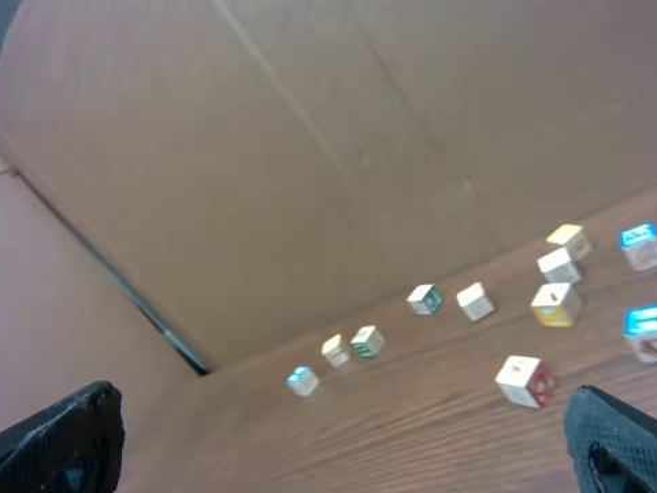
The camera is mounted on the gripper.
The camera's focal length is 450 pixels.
Q: If the picture were flipped upside down, would the bee cube at [557, 301] be below the pale end cube at [524, 378]?
A: yes
Q: If you read the image row by row starting at the top edge, which of the bee cube at [557, 301] or the pale end cube at [524, 378] comes up first?
A: the bee cube
